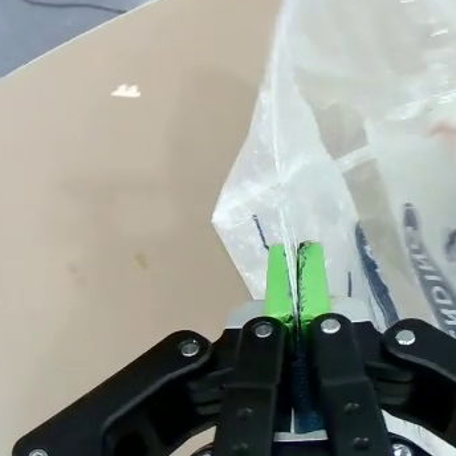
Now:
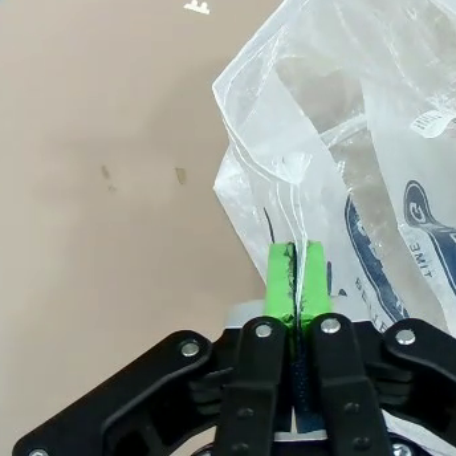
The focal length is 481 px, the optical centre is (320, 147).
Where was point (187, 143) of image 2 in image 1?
[140, 228]
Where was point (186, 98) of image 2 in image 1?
[131, 184]
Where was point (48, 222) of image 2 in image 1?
[27, 320]
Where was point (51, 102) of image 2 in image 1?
[7, 208]
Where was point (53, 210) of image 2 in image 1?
[29, 309]
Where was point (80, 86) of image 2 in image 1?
[30, 188]
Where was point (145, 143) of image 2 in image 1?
[100, 234]
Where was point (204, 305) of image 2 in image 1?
hidden
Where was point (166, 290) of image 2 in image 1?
hidden
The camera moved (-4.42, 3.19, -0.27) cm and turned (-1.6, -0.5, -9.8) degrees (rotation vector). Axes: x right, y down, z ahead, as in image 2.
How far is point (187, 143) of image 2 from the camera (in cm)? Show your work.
Same point in image 1: (140, 228)
Lens distortion: too large to triangulate
Estimated depth ≈ 36.3 cm
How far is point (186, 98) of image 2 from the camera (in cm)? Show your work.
Same point in image 1: (131, 184)
Lens distortion: too large to triangulate
Estimated depth ≈ 36.5 cm
